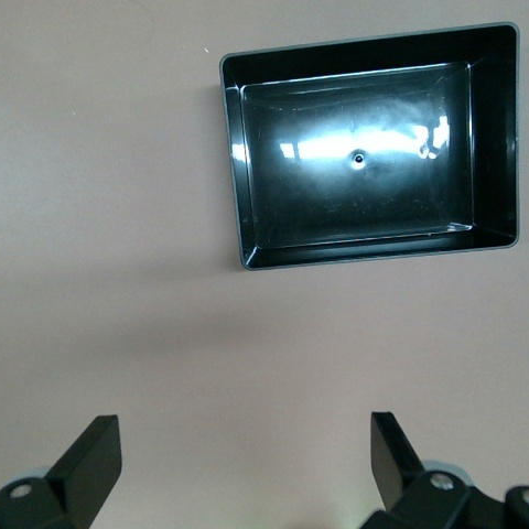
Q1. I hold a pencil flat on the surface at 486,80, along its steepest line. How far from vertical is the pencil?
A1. roughly 5°

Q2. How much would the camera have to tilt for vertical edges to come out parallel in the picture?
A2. roughly 80°

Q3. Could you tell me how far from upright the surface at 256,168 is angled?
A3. roughly 89°

